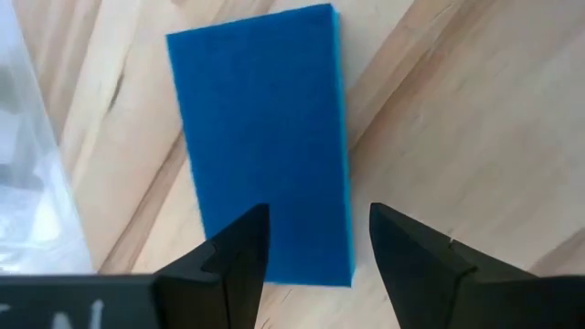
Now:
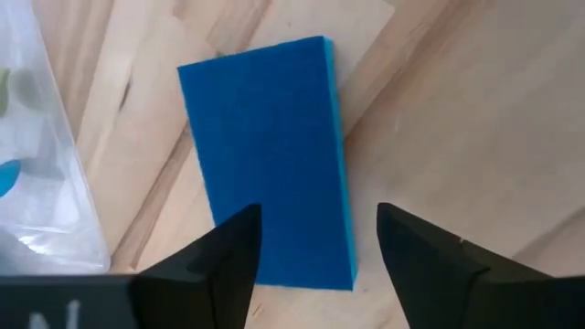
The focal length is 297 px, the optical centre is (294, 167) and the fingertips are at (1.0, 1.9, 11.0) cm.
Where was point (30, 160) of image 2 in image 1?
[5, 168]
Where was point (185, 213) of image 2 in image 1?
[179, 227]
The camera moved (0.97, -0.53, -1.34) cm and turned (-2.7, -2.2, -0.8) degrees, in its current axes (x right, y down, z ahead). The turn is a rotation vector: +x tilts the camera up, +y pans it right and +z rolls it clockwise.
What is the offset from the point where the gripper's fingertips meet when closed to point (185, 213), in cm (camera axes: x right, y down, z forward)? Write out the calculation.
In image 1: (179, 227)
Lens distortion: small
Without the rotation = (179, 227) rotated by (2.7, 2.2, 0.8) degrees = (192, 210)
Shift in x = 192 - 185 = 7 px, too small to triangulate
Depth by eye: about 16.5 cm
Right of the camera = (x - centre x) * depth / focal length = (185 - 294) * 16.5 / 297 = -6.1 cm
Down from the camera = (y - centre y) * depth / focal length = (213 - 167) * 16.5 / 297 = 2.6 cm
From the fingertips = (right, down, depth) - fingertips = (-6.1, 2.6, 16.5) - (1.0, 1.9, 11.0) = (-7.1, 0.7, 5.5) cm
Is that point where the fingertips would close? no
